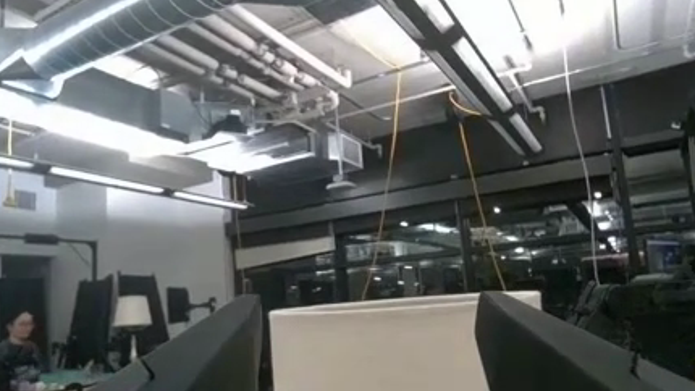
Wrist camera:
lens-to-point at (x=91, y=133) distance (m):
3.93
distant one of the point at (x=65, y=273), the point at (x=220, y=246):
point at (x=220, y=246)
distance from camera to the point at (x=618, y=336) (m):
0.64
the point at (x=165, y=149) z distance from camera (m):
4.43
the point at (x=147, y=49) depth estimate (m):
3.75
